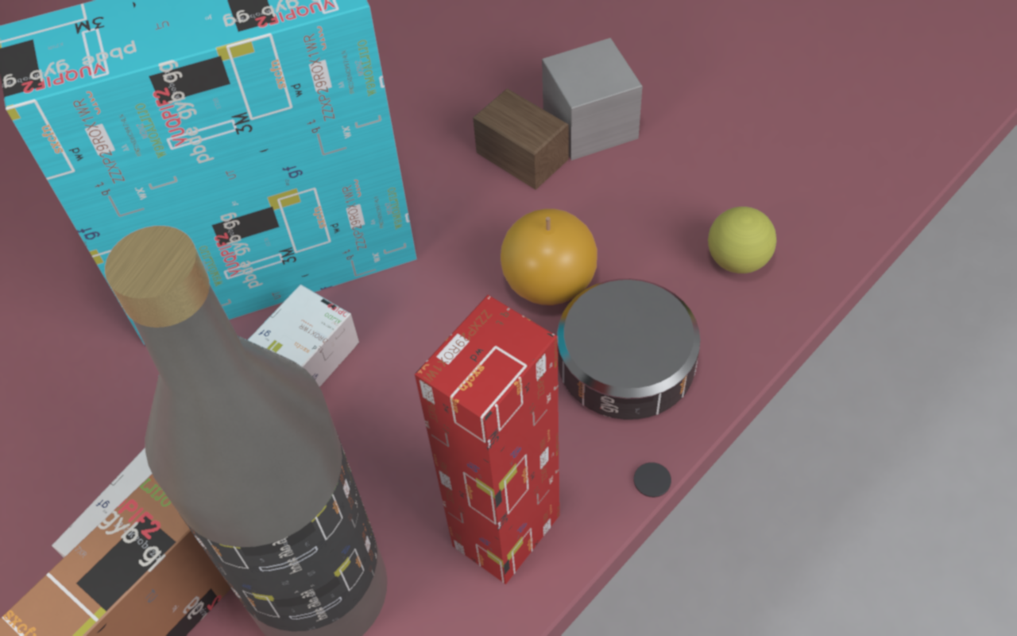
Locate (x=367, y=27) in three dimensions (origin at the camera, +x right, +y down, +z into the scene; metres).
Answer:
(-0.073, -0.150, 0.573)

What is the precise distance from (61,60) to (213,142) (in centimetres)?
8.5

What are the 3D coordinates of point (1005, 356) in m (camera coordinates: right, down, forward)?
(0.727, 0.056, 1.622)

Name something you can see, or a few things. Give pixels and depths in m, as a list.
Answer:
- bottle (247, 451): 0.428 m
- block (521, 138): 0.745 m

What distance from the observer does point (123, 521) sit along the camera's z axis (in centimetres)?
55.3

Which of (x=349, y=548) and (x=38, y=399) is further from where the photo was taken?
(x=38, y=399)

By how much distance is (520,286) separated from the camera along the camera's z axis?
27.00 inches

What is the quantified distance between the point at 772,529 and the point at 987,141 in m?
0.820

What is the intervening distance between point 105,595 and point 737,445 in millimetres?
1151

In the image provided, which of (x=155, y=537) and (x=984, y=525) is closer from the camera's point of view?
(x=155, y=537)

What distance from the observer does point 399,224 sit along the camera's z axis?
0.705 m

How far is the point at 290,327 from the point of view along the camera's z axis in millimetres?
673

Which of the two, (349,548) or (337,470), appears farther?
(349,548)

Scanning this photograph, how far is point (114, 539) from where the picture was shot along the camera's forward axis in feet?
1.799

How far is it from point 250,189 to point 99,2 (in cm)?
12.6

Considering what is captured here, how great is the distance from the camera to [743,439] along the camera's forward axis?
61.63 inches

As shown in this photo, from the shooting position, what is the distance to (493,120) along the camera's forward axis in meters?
0.755

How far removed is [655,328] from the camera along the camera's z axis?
65.9 cm
